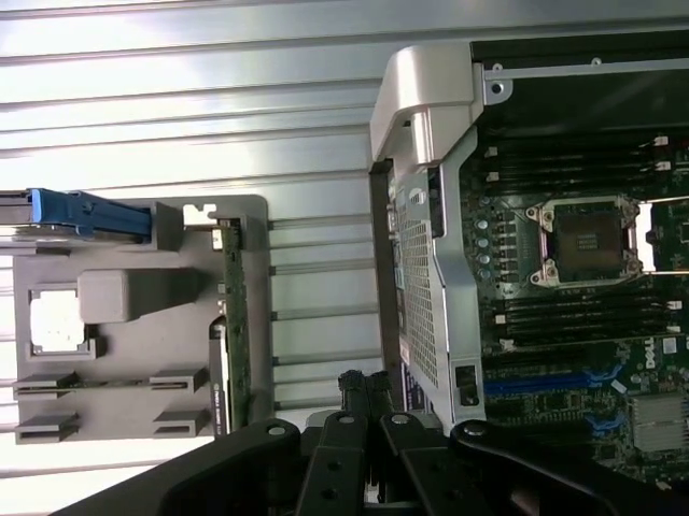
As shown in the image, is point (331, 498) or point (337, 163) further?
point (337, 163)

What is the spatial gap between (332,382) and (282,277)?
10.2 cm

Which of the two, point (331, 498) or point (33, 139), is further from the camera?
point (33, 139)

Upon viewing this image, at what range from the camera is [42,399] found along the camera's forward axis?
0.337 m

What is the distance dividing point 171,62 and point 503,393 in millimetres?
405

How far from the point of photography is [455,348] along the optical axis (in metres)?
0.205

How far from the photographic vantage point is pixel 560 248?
0.356 metres

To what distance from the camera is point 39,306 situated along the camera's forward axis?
345 millimetres

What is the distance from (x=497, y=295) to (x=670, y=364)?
0.163 metres

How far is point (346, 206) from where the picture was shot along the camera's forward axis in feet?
1.219

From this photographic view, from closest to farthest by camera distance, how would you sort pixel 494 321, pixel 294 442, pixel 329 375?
pixel 294 442 < pixel 494 321 < pixel 329 375

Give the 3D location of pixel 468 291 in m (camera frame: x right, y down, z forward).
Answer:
(0.060, 0.014, 0.204)

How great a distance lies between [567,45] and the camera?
0.205 metres

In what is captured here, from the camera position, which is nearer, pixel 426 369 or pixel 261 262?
pixel 426 369

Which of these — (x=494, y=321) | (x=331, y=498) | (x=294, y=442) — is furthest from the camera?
(x=494, y=321)

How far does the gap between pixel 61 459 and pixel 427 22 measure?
503 mm

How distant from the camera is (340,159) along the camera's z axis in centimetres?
37.1

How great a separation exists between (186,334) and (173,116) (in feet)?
0.628

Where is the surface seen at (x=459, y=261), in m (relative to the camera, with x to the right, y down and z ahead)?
(0.059, -0.001, 0.215)

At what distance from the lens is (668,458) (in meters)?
0.361

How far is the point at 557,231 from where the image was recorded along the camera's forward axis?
355 mm

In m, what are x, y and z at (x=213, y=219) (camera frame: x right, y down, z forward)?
(-0.075, -0.025, 0.246)

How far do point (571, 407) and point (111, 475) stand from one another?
40.5 centimetres
